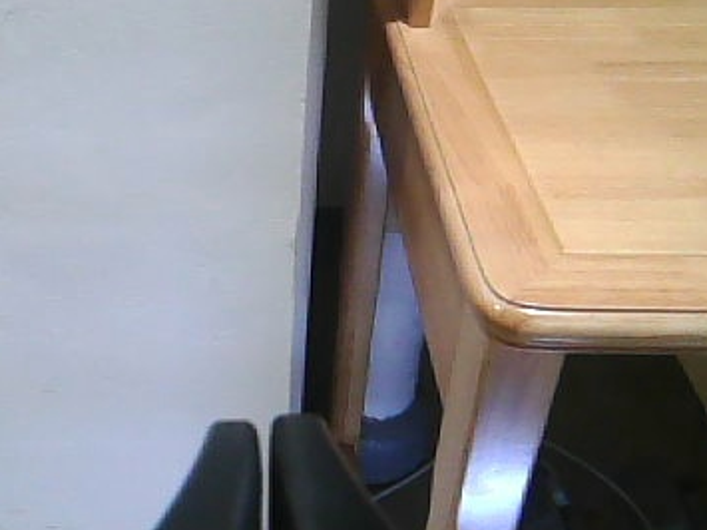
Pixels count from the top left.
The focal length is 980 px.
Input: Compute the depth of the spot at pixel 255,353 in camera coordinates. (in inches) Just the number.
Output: 33.3
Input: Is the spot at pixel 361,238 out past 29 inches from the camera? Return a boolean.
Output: True
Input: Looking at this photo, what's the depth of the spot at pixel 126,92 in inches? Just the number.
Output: 26.9
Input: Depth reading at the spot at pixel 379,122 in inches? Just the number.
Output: 28.9
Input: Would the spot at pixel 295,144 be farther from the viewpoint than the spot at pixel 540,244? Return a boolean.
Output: True
